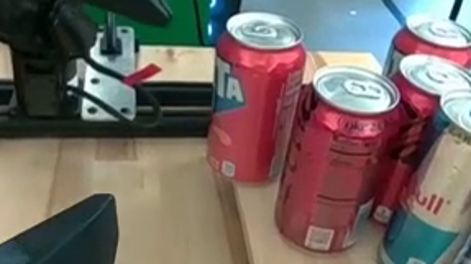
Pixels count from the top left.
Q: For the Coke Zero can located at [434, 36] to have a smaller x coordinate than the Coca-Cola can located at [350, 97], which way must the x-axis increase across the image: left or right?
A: left
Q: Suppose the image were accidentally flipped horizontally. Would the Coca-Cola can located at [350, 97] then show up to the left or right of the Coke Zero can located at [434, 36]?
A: right
